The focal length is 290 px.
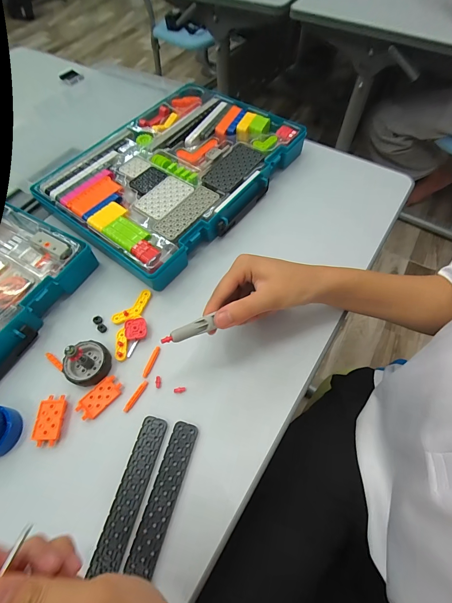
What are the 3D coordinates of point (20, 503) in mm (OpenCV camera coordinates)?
(-197, 193, 282)

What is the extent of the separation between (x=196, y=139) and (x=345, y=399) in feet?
1.52

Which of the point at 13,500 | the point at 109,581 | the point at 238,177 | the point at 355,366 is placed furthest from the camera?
the point at 355,366

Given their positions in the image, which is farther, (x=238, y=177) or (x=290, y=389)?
(x=238, y=177)

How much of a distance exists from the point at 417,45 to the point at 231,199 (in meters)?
0.72

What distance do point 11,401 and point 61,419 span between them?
6.7 centimetres

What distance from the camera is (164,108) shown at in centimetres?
51.7

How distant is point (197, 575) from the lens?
0.25 meters

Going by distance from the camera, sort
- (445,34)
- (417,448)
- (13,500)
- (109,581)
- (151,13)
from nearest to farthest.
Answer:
(109,581) → (417,448) → (13,500) → (445,34) → (151,13)

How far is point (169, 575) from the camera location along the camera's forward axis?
0.25 m

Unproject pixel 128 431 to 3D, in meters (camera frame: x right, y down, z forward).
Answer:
(-0.101, 0.135, 0.305)

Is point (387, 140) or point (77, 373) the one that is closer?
point (77, 373)

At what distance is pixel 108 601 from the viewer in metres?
0.16

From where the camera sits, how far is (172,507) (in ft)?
0.90

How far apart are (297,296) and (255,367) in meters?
0.10

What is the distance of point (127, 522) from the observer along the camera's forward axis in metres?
0.27

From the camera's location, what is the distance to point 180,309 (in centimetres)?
37.5

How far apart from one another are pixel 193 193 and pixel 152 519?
0.38 metres

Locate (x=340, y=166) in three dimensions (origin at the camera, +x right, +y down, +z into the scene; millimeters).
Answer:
(193, -228, 497)

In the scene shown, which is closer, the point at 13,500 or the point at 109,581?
the point at 109,581

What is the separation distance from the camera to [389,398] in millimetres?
317

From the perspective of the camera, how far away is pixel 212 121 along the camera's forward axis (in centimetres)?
49.4

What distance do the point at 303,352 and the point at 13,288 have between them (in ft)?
1.16
